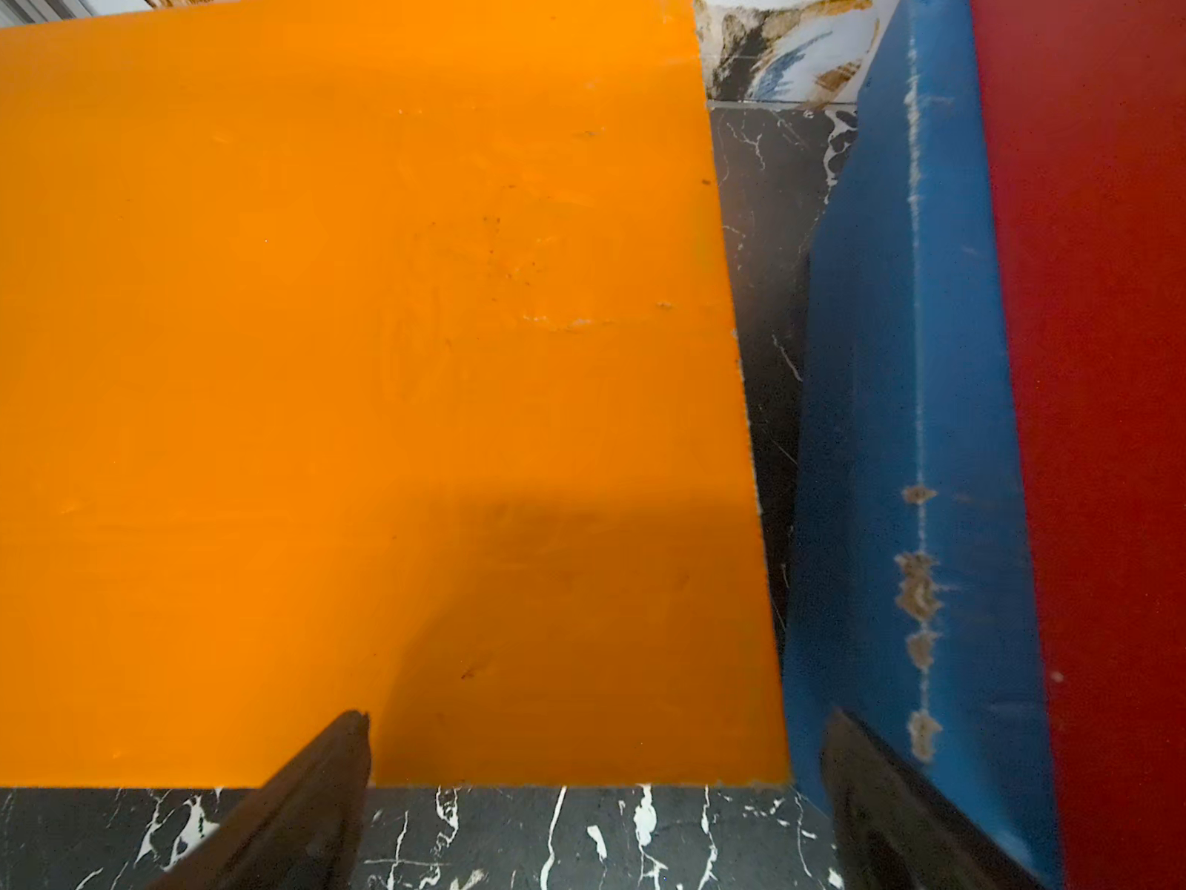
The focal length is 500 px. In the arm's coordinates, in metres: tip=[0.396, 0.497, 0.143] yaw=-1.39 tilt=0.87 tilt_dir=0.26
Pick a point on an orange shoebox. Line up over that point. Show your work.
Orange shoebox: at (292, 385)
Spot straight below the gripper: (603, 732)
Gap right in the image ≈ -0.081 m
Gap up in the image ≈ 0.074 m
Image right, in the arm's axes = (cos(yaw), sin(yaw)) = (cos(-1.39), sin(-1.39)) = (0.180, -0.984)
Image up, in the arm's axes = (-sin(yaw), cos(yaw)) = (0.984, 0.180)
Move = gap right × image right + gap up × image up = -0.081 × (0.180, -0.984) + 0.074 × (0.984, 0.180) = (0.058, 0.093) m
Goal = tip + move = (0.396, 0.497) + (0.058, 0.093) = (0.454, 0.590) m
Distance to move = √(0.058² + 0.093²) = 0.110 m
Lined up to begin with (within 0.02 m)? 0.110 ≥ 0.02, so no
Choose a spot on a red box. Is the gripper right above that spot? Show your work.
Red box: at (1177, 385)
Spot straight below the gripper: (603, 732)
Gap right in the image ≈ 0.096 m
Gap up in the image ≈ 0.052 m
Image right, in the arm's axes = (cos(yaw), sin(yaw)) = (cos(-1.39), sin(-1.39)) = (0.180, -0.984)
Image up, in the arm's axes = (-sin(yaw), cos(yaw)) = (0.984, 0.180)
Move = gap right × image right + gap up × image up = 0.096 × (0.180, -0.984) + 0.052 × (0.984, 0.180) = (0.068, -0.085) m
Goal = tip + move = (0.396, 0.497) + (0.068, -0.085) = (0.464, 0.412) m
Distance to move = √(0.068² + (-0.085)²) = 0.109 m
Lined up (within 0.02 m)? 0.109 ≥ 0.02, so no
